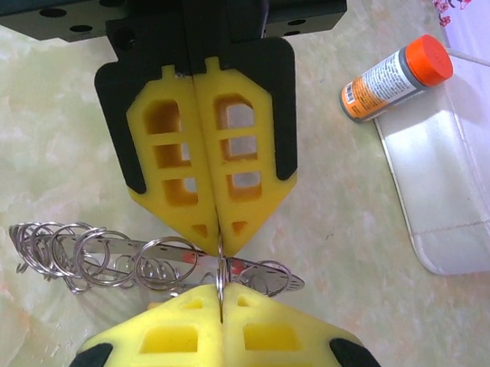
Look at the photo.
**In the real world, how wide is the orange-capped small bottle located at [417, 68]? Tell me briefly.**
The orange-capped small bottle located at [417, 68]: about 48 mm.

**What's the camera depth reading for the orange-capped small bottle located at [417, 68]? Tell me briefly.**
Looks like 349 mm.

